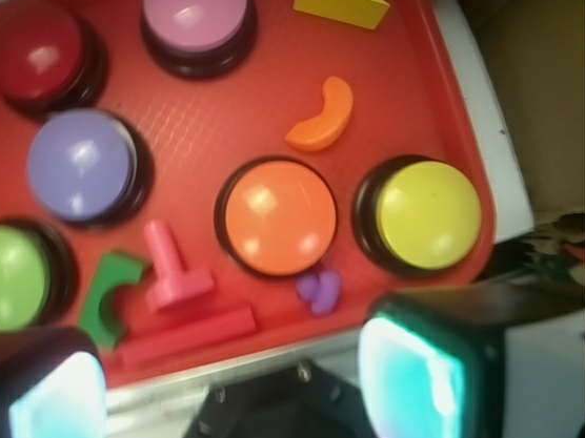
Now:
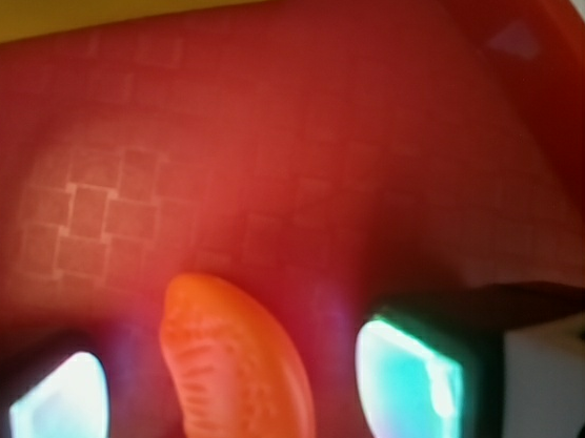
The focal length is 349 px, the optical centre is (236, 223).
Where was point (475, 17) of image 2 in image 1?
[417, 51]
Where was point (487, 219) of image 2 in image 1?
[403, 98]
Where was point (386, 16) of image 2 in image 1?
[396, 43]
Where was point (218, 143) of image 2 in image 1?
[346, 56]
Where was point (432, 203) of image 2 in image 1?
[390, 89]
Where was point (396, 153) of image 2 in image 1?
[386, 75]
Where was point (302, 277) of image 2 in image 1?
[354, 92]
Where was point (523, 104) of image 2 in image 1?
[422, 76]
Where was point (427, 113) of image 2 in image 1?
[397, 69]
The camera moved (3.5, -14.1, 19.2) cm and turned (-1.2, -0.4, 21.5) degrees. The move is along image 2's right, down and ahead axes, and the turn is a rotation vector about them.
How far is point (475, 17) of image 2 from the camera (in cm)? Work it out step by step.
Match in image 1: (417, 51)
Lens distortion: too large to triangulate
Estimated depth ≈ 6.3 cm
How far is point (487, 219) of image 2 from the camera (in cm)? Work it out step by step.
Match in image 1: (403, 98)
Lens distortion: too large to triangulate
Estimated depth ≈ 6.5 cm
